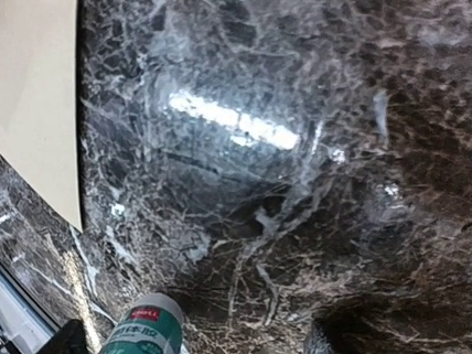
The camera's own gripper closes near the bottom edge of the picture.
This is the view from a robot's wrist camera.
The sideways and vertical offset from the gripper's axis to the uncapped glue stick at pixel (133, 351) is 1.7 centimetres left and 0.2 centimetres down.
